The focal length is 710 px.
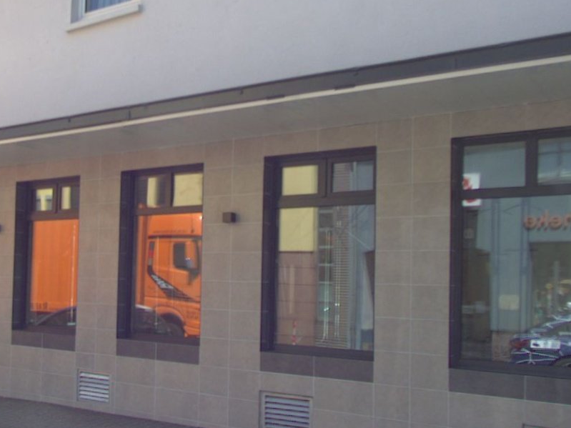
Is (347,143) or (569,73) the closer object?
(569,73)

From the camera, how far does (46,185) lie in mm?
9166

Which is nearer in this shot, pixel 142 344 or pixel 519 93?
pixel 519 93

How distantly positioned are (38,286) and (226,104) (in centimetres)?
474

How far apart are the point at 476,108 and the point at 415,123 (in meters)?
0.51

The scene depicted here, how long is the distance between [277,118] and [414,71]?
1846 millimetres

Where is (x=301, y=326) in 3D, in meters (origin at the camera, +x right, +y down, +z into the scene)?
(0.15, 1.16, 7.74)

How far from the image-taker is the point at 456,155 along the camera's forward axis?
6.81m

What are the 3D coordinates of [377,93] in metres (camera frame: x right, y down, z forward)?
(0.80, -1.06, 7.01)

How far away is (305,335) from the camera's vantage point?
7710 millimetres

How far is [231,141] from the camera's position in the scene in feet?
25.5

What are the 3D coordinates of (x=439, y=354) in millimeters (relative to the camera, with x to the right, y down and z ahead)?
(1306, 1199, 6670)

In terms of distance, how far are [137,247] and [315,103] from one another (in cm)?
301

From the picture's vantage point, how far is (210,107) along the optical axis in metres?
6.47

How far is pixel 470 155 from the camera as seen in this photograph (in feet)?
22.8

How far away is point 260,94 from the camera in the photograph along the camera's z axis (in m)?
6.17

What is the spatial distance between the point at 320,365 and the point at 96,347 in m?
2.88

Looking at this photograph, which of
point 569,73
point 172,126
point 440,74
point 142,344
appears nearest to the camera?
point 440,74

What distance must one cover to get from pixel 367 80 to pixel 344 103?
120 centimetres

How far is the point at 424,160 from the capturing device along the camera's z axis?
271 inches

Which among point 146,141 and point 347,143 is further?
point 146,141

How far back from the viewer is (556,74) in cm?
642

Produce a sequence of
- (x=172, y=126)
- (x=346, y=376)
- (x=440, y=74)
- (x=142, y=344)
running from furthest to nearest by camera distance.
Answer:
(x=142, y=344)
(x=172, y=126)
(x=346, y=376)
(x=440, y=74)
